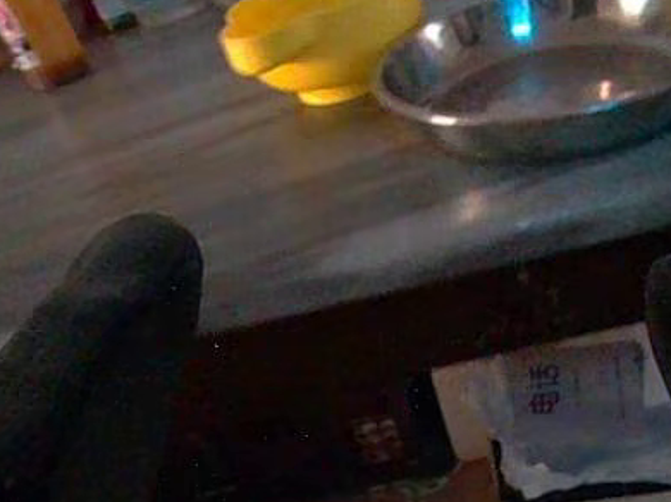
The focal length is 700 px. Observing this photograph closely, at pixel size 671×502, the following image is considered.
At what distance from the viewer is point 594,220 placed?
0.232 metres

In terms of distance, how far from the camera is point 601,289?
0.242m

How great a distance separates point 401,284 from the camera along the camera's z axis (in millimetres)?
243

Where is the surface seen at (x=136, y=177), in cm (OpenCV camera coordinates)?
(-10.2, -3.8, 36.5)

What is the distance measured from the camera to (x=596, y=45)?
32.1 cm

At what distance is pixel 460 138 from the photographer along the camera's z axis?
0.260 meters

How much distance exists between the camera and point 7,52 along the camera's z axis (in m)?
0.664

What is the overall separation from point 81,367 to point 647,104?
0.220m

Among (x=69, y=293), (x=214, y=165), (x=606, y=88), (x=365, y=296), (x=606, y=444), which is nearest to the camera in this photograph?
(x=69, y=293)

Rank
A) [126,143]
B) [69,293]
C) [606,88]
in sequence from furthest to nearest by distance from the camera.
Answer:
[126,143] → [606,88] → [69,293]

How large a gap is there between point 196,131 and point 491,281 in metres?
0.218

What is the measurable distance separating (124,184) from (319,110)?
0.350 ft

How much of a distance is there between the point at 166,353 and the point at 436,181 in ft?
0.657

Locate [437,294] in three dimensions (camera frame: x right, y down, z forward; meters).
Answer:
(0.036, 0.015, 0.245)

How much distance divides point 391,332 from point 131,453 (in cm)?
18.4

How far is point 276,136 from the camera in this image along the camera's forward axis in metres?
0.355

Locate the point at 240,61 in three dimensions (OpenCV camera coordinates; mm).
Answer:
(-44, -89, 326)

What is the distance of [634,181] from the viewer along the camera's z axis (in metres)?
0.238

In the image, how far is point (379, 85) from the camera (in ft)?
0.977

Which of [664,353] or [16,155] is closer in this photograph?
[664,353]

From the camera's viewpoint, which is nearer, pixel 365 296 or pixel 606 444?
pixel 365 296

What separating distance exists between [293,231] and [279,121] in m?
0.112
